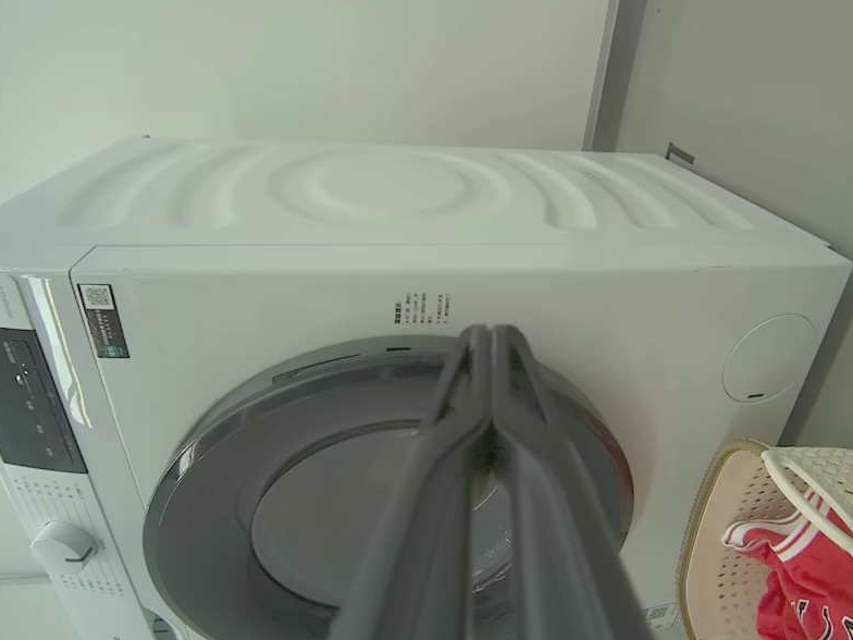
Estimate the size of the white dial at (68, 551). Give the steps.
Physical size ≈ 5.2 cm
Endpoints: (40, 530), (85, 564)
Size in pixels = sqrt((85 - 40)^2 + (564 - 530)^2) = 56 px
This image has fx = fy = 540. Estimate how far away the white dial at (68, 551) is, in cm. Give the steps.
Distance = focal length * physical size / size in pixels = 540 * 5.2 / 56 = 50.1 cm
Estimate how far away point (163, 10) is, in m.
0.806
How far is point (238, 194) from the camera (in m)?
0.563
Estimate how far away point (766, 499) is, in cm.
50.6
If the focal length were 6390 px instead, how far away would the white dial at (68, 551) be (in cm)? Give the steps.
Distance = focal length * physical size / size in pixels = 6390 * 5.2 / 56 = 593.4 cm
